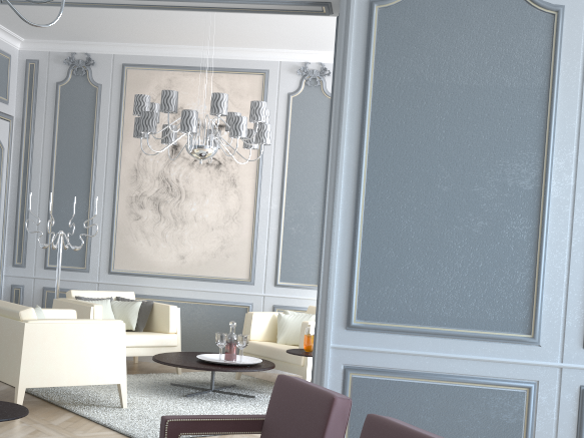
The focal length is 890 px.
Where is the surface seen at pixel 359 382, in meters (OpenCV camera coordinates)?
(0.29, 0.71, 3.87)

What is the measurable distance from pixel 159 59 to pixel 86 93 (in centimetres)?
71

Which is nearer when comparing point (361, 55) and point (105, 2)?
point (361, 55)

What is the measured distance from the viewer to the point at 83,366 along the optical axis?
208 inches

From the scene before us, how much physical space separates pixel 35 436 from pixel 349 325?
1.86m

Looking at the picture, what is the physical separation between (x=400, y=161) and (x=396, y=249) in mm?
379

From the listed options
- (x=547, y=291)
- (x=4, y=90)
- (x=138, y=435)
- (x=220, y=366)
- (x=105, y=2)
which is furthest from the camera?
(x=4, y=90)

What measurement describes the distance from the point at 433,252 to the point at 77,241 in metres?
4.62

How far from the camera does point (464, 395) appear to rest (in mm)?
3828

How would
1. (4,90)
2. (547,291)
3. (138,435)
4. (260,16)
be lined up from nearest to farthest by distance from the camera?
1. (547,291)
2. (138,435)
3. (260,16)
4. (4,90)

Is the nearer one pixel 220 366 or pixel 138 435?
pixel 138 435

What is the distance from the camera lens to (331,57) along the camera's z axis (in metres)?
7.60

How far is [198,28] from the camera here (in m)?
7.01

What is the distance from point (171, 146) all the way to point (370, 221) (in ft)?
13.5

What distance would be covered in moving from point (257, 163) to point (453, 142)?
153 inches

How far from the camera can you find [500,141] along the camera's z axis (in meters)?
3.86

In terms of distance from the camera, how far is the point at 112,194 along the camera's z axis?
25.4ft

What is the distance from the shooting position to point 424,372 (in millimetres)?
3852

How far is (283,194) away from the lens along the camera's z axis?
7591mm

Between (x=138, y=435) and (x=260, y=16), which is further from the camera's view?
(x=260, y=16)

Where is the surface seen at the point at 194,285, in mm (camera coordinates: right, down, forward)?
(-841, 572, 7644)

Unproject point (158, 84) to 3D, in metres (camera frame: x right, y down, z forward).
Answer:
(-1.16, -1.17, 7.74)

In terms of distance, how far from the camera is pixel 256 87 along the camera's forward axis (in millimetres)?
7658
